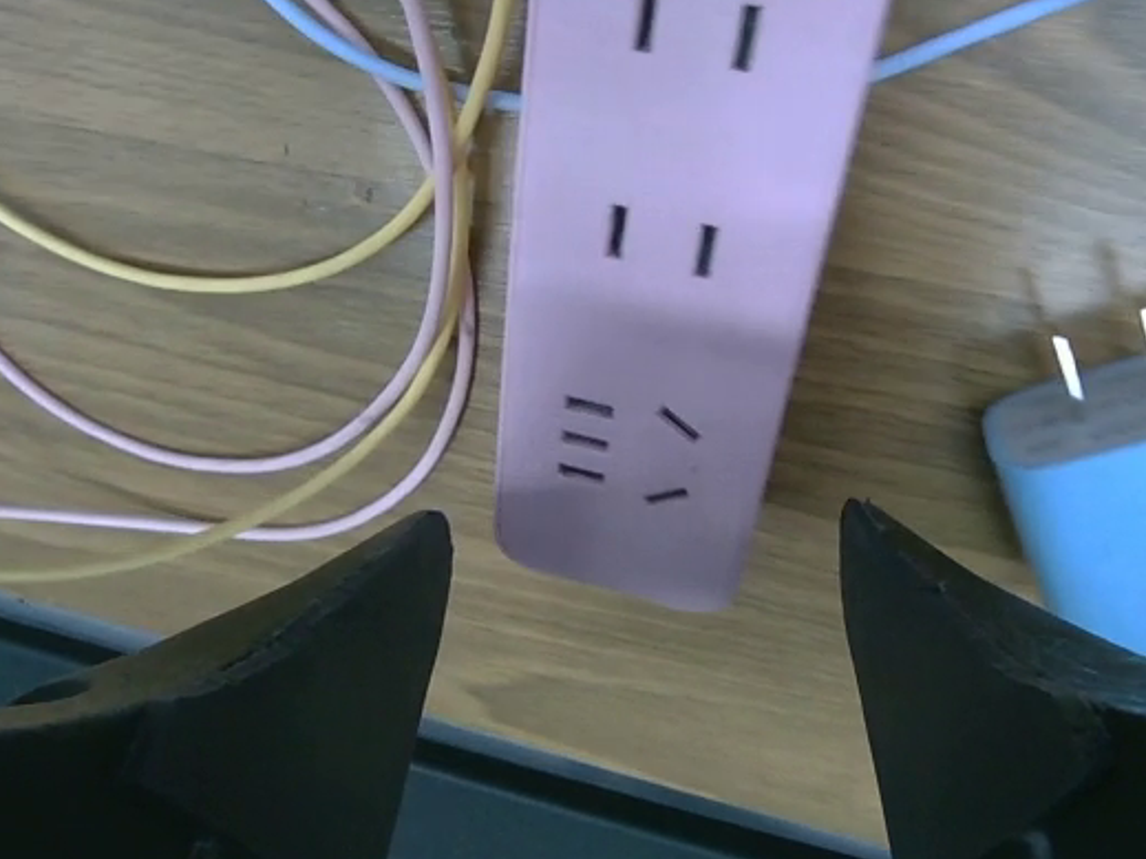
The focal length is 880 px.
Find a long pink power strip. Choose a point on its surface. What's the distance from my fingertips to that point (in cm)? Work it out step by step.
Where the fingertips would meet: pixel (642, 528), depth ≈ 14.9 cm
Long pink power strip: pixel (709, 9), depth ≈ 10.5 cm
Ahead = object depth - fingertip depth = 10.5 - 14.9 = -4.4 cm
Right of the fingertips ≈ 1.0 cm
Down from the fingertips ≈ -6.8 cm
Total distance = √(ahead² + right² + down²) = √((-4.4)² + 1.0² + (-6.8)²) = 8.2 cm
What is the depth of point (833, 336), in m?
0.154
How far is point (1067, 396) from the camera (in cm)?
14.3
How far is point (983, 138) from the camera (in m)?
0.134
